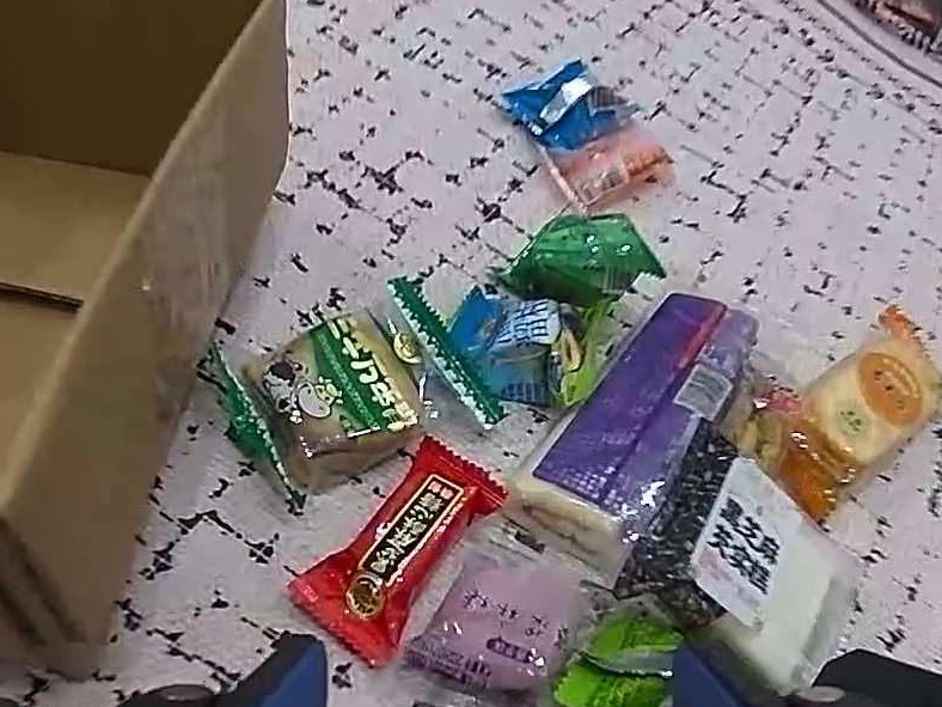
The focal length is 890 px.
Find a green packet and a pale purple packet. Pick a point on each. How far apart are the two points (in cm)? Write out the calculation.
Green packet: pixel (581, 260), depth: about 30.2 cm
Pale purple packet: pixel (514, 611), depth: about 23.6 cm
Gap across the image: about 11.1 cm
Depth gap = 30.2 - 23.6 = 6.6 cm
Distance = sqrt(gap across the image^2 + depth gap^2) = sqrt(11.1^2 + 6.6^2) = 12.9 cm
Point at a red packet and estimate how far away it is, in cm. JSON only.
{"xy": [362, 590], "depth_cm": 24.3}
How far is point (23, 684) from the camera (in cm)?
20.6
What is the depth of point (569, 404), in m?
0.289
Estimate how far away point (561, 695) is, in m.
0.230
